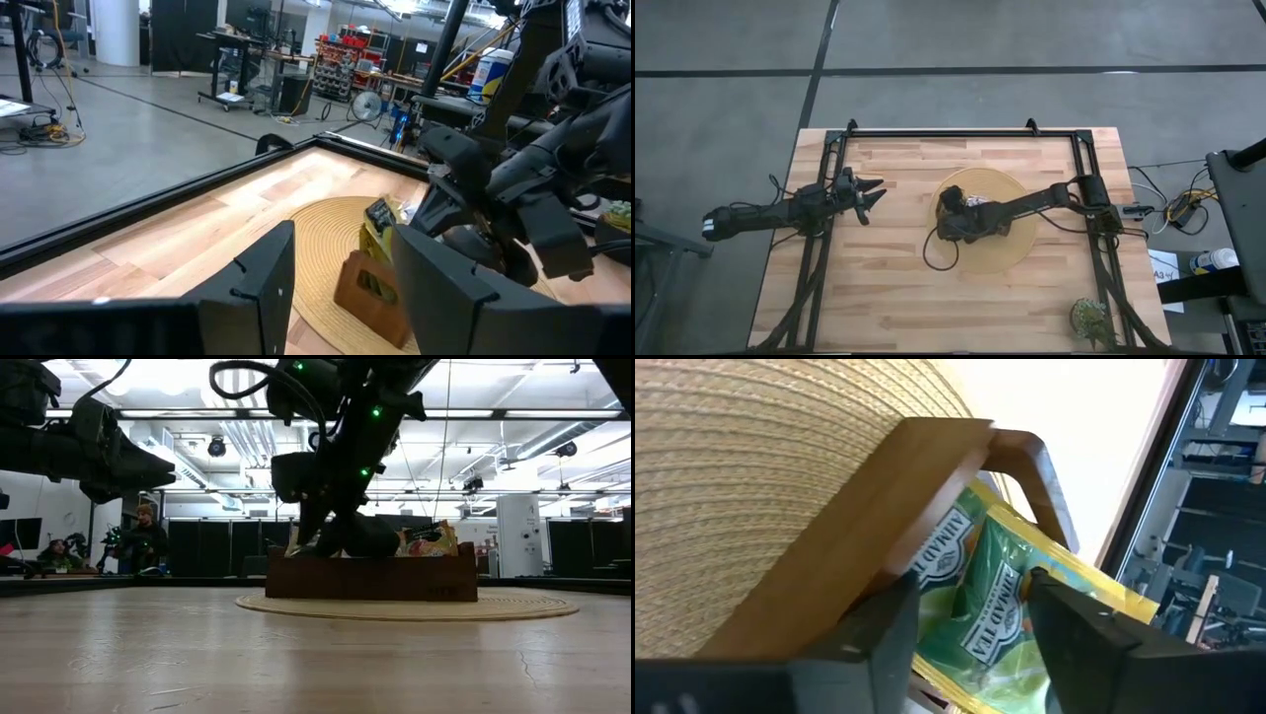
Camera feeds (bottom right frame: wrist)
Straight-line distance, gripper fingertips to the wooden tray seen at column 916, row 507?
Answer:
The gap between the jaw tips and the wooden tray seen at column 916, row 507 is about 1.5 inches.
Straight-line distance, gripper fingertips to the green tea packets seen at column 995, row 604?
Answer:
The gap between the jaw tips and the green tea packets seen at column 995, row 604 is about 0.3 inches.
